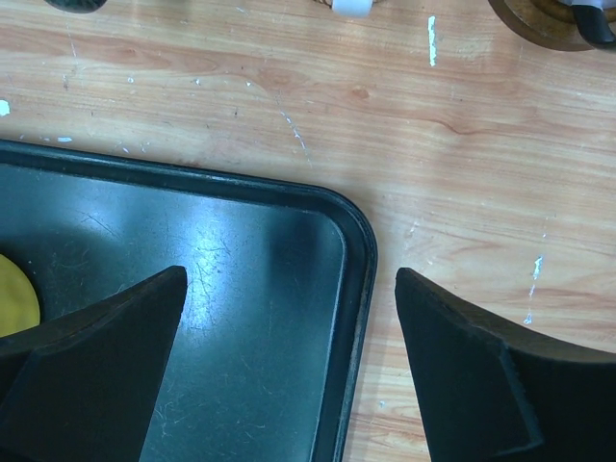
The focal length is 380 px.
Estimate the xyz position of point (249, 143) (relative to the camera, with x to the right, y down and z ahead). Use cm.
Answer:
(-3.2, -4.9, 21.7)

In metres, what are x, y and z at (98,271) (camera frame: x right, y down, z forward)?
(-0.128, 0.027, 0.230)

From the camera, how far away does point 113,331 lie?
0.094 meters

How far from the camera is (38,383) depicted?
0.067 metres

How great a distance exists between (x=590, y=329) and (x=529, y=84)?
148 millimetres

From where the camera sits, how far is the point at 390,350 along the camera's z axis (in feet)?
0.749

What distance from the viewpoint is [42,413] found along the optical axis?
0.226ft

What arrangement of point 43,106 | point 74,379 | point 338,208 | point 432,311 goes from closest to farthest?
point 74,379, point 432,311, point 338,208, point 43,106

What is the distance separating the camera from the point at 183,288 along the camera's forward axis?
150 mm

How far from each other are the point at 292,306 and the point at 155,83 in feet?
0.503

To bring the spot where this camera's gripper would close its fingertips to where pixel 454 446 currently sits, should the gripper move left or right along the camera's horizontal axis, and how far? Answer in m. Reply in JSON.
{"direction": "right", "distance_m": 0.044}

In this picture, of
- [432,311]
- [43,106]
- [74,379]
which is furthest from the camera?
[43,106]

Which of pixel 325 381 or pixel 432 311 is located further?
pixel 325 381

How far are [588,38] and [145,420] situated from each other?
8.96 inches

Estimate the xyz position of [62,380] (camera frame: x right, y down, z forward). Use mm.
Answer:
(-49, 30, 74)

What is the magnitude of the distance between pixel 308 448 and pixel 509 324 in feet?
0.635

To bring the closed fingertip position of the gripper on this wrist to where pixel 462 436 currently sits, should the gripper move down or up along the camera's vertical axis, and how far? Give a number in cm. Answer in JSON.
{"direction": "down", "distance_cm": 3.0}

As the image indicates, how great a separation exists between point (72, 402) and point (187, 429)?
0.624 feet

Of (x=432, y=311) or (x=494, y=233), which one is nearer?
(x=432, y=311)

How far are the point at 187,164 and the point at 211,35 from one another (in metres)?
0.074

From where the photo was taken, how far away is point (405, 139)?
0.696 feet

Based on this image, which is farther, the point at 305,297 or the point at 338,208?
the point at 305,297

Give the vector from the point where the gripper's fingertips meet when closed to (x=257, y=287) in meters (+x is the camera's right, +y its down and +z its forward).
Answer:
(-0.022, 0.016, 0.077)

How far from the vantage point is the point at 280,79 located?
0.693 ft

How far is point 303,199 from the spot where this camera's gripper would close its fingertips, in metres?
0.067

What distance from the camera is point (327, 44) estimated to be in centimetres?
20.8

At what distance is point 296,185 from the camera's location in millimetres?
194
